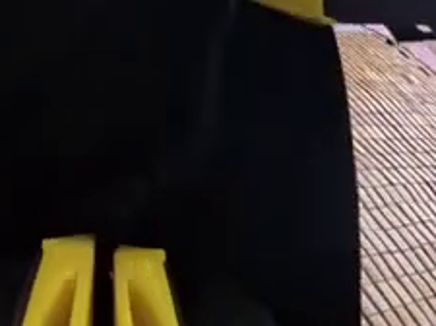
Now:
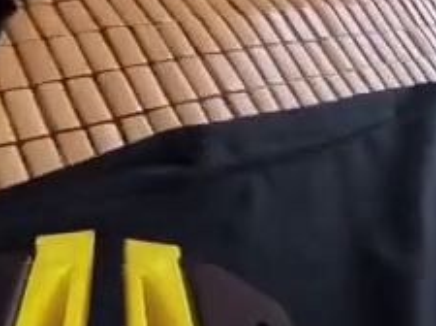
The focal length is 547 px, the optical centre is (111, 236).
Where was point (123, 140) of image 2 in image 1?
hidden
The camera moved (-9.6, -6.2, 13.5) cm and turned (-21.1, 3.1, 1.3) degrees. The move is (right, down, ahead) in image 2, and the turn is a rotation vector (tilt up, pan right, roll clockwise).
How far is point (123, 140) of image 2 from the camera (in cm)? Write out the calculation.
Match in image 1: hidden, so can't triangulate
Depth: about 40.0 cm
